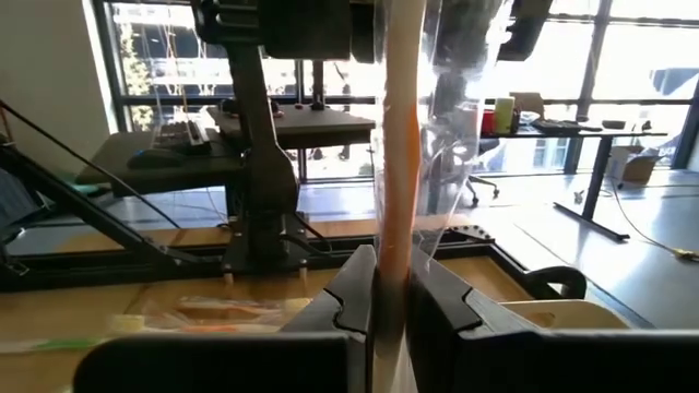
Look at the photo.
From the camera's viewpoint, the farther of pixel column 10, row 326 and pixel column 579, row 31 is pixel column 579, row 31.
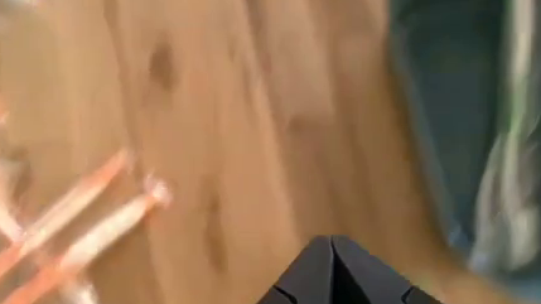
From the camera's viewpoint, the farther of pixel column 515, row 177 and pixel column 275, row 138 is pixel column 275, row 138.
